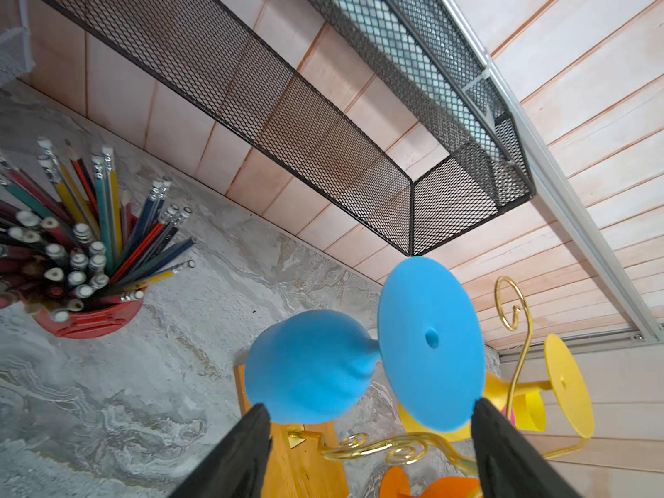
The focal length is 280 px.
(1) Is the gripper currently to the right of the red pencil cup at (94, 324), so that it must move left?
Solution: yes
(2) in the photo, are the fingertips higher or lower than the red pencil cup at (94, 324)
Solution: lower
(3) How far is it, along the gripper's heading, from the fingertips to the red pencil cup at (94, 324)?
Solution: 13.1 cm
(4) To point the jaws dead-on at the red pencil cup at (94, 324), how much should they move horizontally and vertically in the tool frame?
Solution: left by 23.3 cm, then down by 6.7 cm
